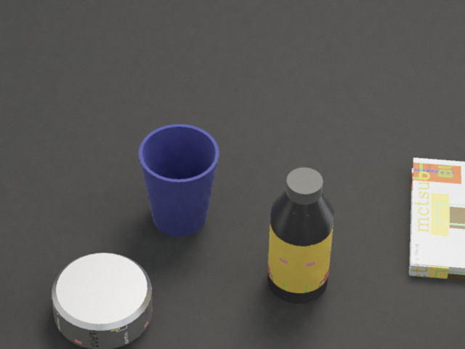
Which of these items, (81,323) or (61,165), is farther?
(61,165)

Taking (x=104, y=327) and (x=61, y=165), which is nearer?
(x=104, y=327)

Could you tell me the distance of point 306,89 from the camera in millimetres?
1596

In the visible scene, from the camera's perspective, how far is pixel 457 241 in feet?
4.735

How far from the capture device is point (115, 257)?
139.7 cm

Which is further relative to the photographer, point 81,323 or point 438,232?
point 438,232

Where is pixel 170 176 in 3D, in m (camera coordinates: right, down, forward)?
(-0.057, 0.002, 1.473)

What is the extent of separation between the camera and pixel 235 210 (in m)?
1.484

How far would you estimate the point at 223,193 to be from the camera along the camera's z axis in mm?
1499

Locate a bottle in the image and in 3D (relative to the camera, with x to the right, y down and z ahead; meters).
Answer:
[300, 239], at (0.057, 0.054, 1.348)

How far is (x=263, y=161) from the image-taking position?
1.528 meters

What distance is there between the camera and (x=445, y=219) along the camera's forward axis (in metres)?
1.461

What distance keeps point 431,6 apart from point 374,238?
0.331m

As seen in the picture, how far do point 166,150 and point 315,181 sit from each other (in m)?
0.177

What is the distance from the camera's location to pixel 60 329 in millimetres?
1376

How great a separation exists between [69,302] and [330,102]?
367 millimetres

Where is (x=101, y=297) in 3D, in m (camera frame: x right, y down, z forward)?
(-0.111, 0.104, 1.367)

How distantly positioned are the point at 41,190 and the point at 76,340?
0.187 m
